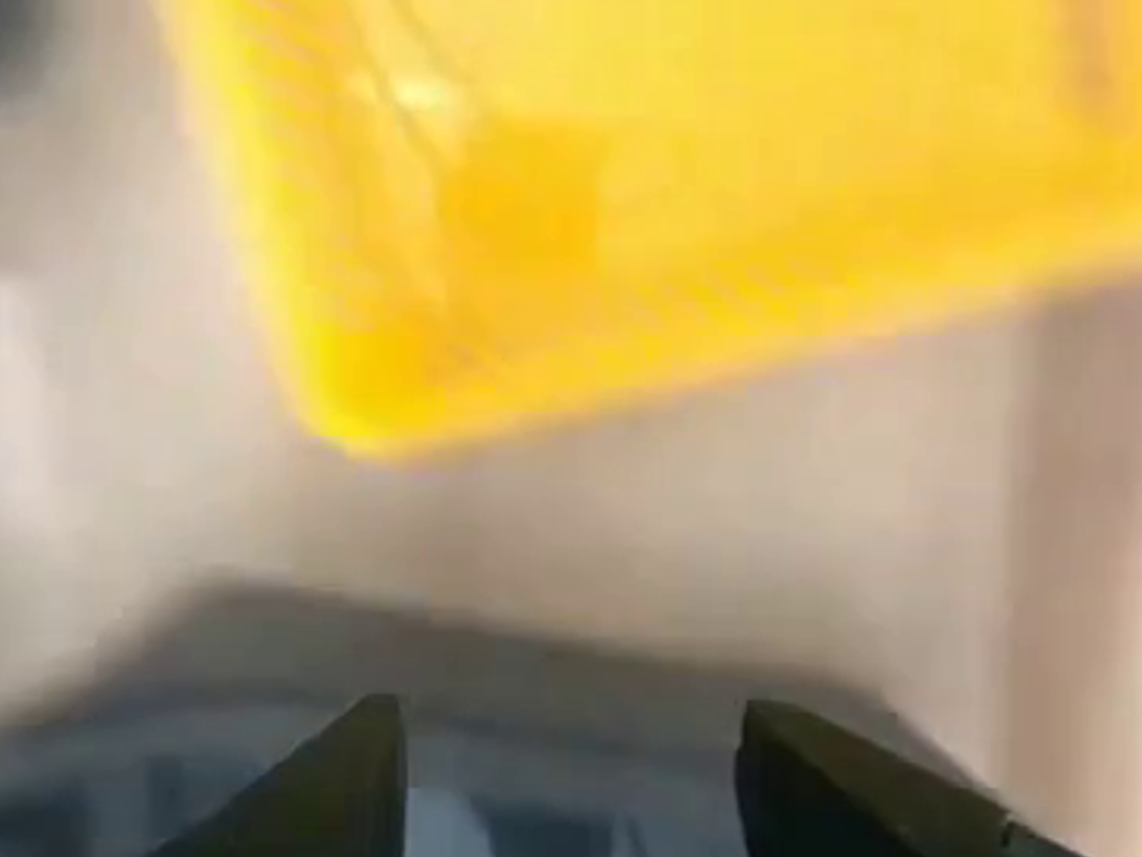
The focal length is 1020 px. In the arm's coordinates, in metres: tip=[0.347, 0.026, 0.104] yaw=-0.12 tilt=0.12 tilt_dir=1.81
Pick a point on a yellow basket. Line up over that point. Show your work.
Yellow basket: pixel (748, 174)
Spot straight below the gripper: (563, 512)
Error right in the picture ≈ 0.034 m
Error up in the picture ≈ 0.068 m
Picture right, in the arm's axes = (cos(yaw), sin(yaw)) = (cos(-0.12), sin(-0.12)) = (0.993, -0.120)
Picture up, in the arm's axes = (-sin(yaw), cos(yaw)) = (0.120, 0.993)
Move = error right * picture right + error up * picture up = 0.034 * (0.993, -0.120) + 0.068 * (0.120, 0.993) = (0.042, 0.063) m
Target = tip + move = (0.347, 0.026) + (0.042, 0.063) = (0.389, 0.089) m
Distance to move = sqrt(0.042^2 + 0.063^2) = 0.076 m
Lined up before the move (within 0.02 m)? 0.076 >= 0.02, so no
